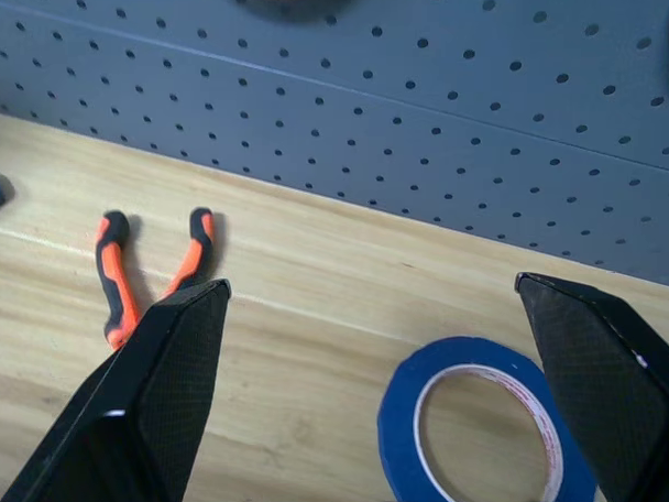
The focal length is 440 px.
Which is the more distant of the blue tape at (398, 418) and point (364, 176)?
That would be point (364, 176).

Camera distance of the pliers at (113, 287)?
The camera is 24.1 cm from the pliers at (113, 287).

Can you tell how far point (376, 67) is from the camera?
23.7 cm from the camera.

